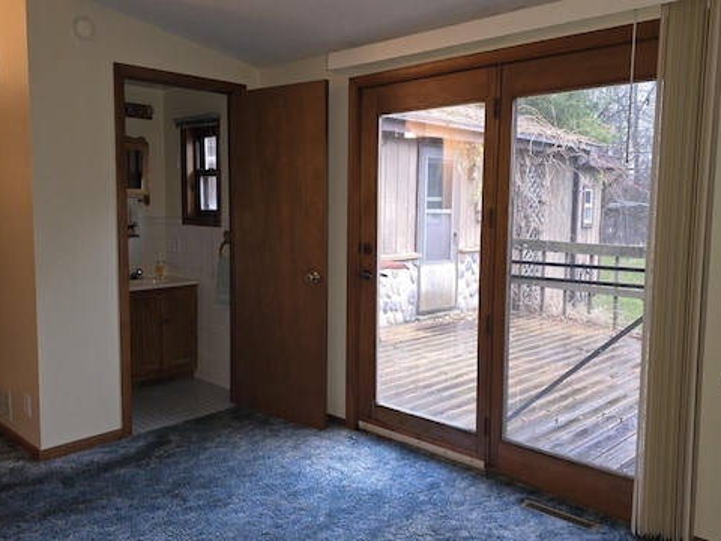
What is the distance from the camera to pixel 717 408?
8.17ft

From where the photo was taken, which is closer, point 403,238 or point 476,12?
point 476,12

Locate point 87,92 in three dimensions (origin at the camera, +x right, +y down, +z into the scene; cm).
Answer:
(-148, -97, 341)

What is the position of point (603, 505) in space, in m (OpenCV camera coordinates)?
(1.08, 1.05, 2.85)

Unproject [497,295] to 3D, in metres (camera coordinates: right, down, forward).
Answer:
(0.68, 0.12, 3.17)

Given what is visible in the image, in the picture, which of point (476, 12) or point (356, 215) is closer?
point (476, 12)

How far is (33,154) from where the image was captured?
3234mm

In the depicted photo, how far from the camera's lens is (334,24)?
332 cm

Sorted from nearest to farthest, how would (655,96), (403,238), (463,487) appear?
(655,96) < (463,487) < (403,238)

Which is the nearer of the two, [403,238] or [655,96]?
[655,96]

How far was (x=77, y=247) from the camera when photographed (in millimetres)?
3431

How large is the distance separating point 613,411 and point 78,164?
9.76 feet

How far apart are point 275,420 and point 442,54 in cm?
241

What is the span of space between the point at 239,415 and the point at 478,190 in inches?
84.3

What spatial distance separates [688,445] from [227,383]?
325cm

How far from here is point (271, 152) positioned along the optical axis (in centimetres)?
397

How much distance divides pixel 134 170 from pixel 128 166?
0.06 meters

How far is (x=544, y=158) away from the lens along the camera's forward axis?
9.95ft

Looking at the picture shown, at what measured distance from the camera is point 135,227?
5.02 meters

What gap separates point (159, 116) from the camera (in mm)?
5068

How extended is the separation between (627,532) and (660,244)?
121 cm

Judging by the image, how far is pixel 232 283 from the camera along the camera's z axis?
4343 millimetres

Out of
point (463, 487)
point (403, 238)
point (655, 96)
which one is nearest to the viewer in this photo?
point (655, 96)
